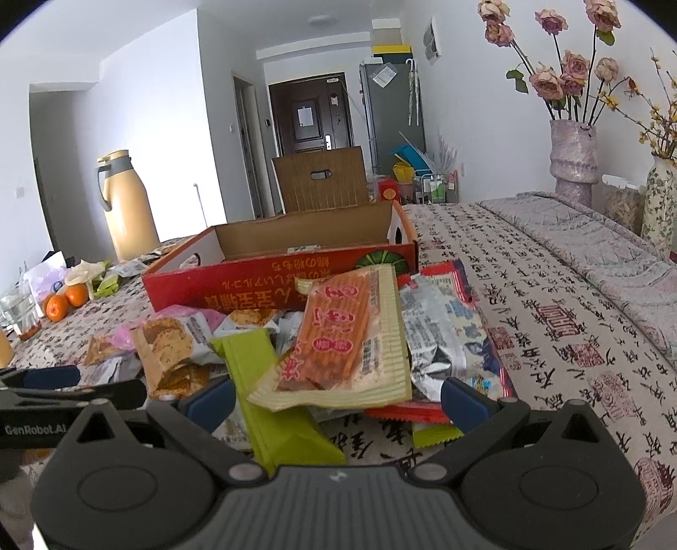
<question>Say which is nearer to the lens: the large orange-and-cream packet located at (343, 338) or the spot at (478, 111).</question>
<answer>The large orange-and-cream packet located at (343, 338)</answer>
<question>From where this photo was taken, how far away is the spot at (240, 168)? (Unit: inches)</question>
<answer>About 125.5 inches</answer>
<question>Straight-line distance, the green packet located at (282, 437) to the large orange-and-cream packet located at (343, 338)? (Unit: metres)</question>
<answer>About 0.076 metres</answer>
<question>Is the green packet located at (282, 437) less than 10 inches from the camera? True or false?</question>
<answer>True</answer>
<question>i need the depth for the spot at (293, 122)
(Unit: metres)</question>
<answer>About 4.218 metres</answer>
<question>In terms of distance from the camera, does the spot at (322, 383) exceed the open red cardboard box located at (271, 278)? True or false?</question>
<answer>False</answer>
